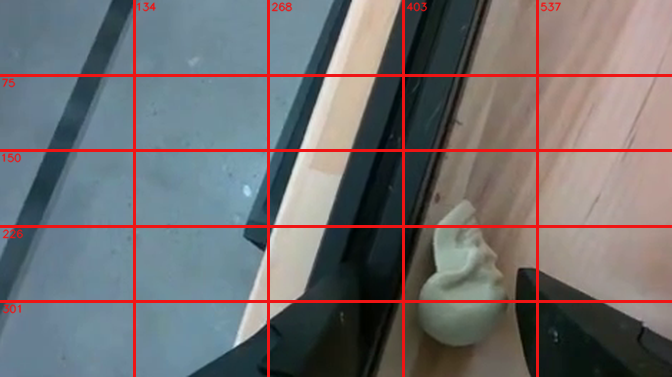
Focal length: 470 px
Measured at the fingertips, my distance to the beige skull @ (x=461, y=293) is 0.006 m.
